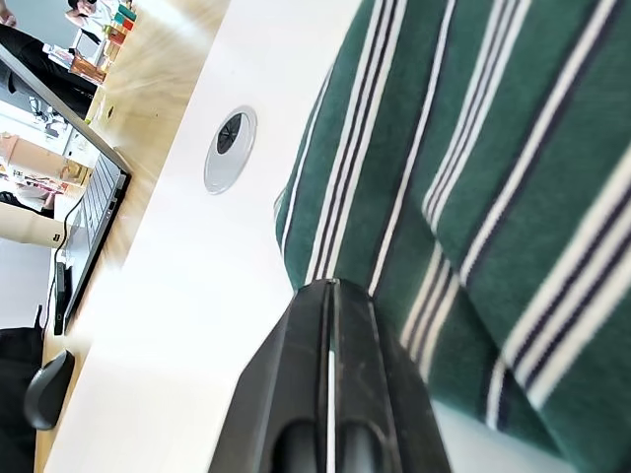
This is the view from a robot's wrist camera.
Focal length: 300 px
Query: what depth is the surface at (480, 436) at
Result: It's 86 millimetres away.
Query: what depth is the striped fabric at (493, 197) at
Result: It's 87 millimetres away.
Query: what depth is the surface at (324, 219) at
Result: It's 116 millimetres away.
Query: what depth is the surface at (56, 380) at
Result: It's 385 millimetres away.
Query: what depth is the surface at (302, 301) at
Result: It's 78 millimetres away.
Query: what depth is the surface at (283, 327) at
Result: It's 70 millimetres away.
